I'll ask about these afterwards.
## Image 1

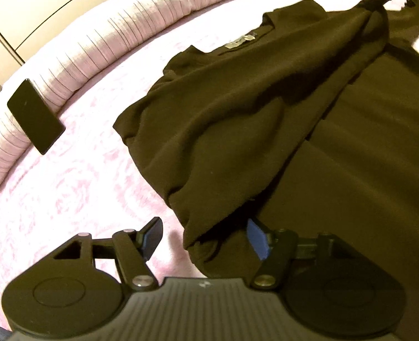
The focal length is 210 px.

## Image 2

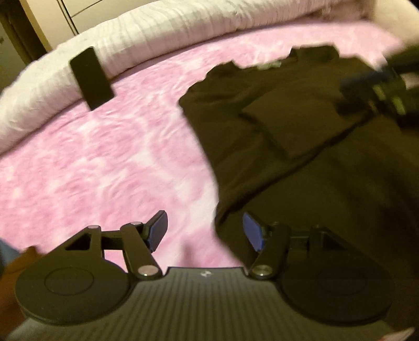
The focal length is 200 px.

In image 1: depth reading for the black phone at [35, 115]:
0.30 metres
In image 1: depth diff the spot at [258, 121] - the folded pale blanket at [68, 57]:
-0.15 metres
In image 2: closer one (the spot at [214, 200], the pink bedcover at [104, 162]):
the spot at [214, 200]
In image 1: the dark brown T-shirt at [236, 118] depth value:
0.15 metres
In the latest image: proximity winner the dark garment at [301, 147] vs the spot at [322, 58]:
the dark garment at [301, 147]
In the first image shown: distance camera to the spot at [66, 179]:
0.26 metres
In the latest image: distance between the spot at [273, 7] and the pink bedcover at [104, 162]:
0.60 metres
